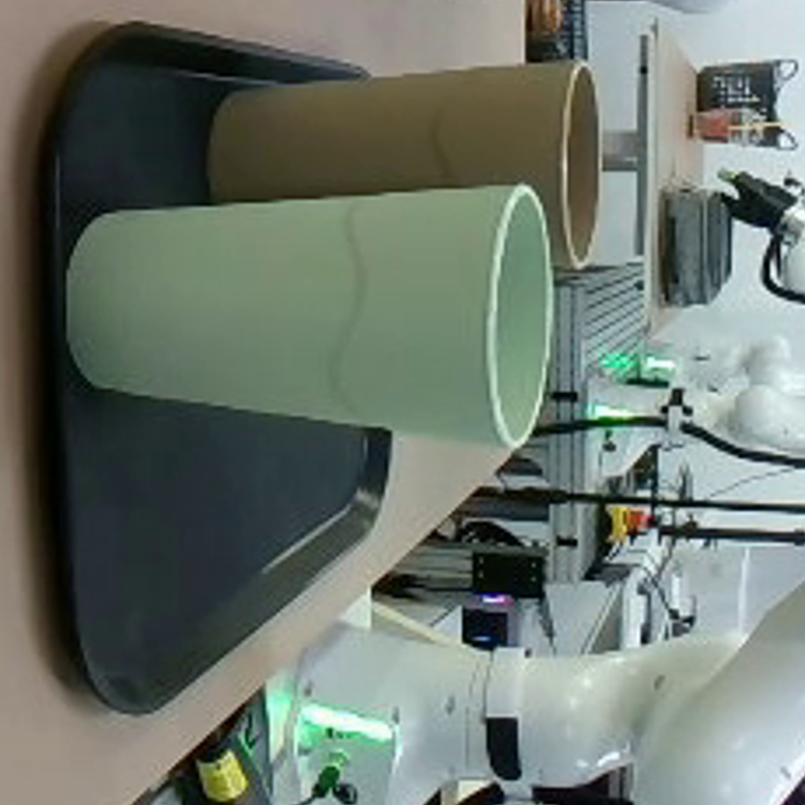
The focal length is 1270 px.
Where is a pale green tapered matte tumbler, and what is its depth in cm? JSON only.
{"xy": [393, 313], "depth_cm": 37.0}
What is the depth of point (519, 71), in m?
0.47
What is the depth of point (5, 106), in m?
0.38
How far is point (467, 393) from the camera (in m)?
0.37
